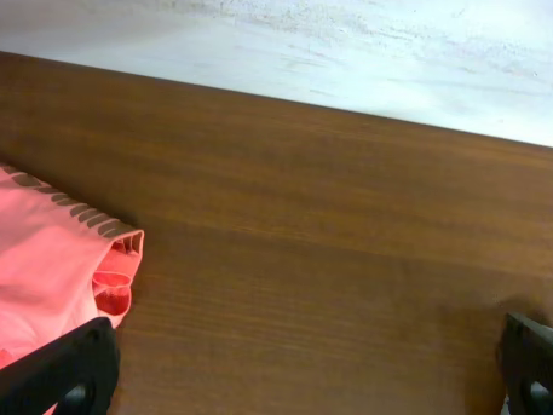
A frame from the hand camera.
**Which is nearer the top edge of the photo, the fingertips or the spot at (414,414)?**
The fingertips.

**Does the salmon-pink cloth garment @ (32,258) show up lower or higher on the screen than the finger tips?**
Higher.

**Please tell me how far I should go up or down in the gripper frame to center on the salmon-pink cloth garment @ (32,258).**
10.3 cm down.

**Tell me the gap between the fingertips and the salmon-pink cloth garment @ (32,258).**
30.0 cm.

